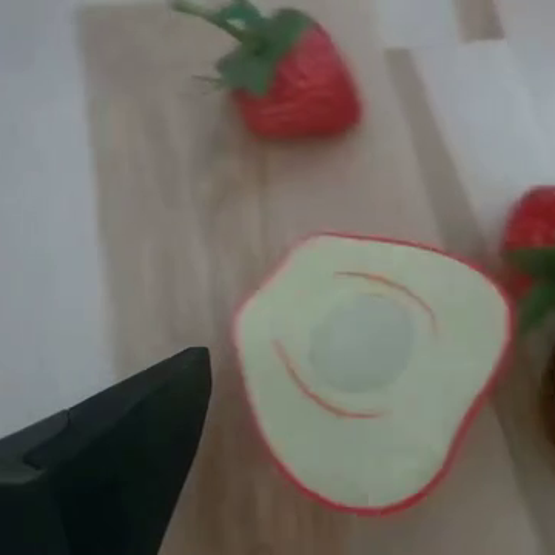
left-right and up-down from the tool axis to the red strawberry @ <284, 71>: 2.5 cm left, 6.2 cm up
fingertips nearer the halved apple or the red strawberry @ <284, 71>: halved apple
